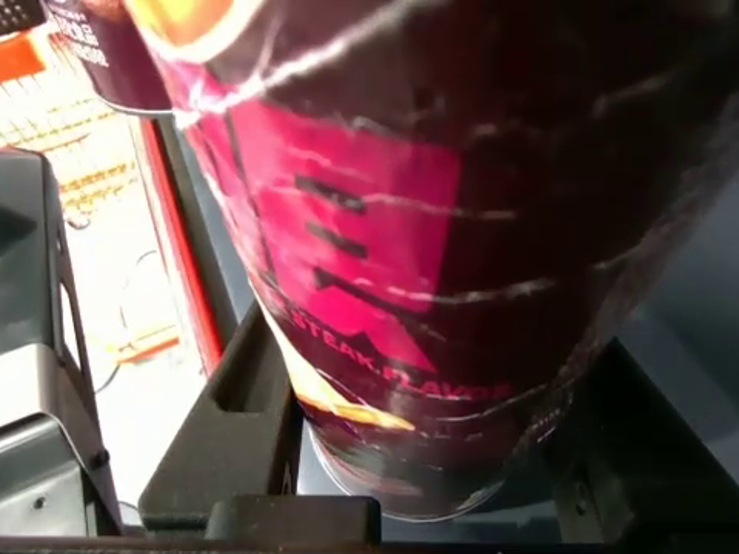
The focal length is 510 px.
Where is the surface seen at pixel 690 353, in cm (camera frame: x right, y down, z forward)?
(11.2, 2.7, 17.2)

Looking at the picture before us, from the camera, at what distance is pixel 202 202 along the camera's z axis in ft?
0.725

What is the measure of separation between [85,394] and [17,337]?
0.054 metres

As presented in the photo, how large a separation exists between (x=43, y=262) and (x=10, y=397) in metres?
0.107

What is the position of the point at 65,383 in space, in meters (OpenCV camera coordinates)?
(-0.186, 0.066, 0.310)

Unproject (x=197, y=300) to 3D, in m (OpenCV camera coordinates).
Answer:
(-0.066, 0.009, 0.194)

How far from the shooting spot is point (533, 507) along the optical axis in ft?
0.452

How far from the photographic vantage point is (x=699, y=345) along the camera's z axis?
6.82 inches

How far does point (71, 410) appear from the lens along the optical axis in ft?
1.000

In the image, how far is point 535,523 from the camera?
0.136 m

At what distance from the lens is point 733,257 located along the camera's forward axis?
7.56 inches

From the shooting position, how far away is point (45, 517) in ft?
0.906

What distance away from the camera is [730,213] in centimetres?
20.3

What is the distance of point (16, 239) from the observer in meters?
0.366
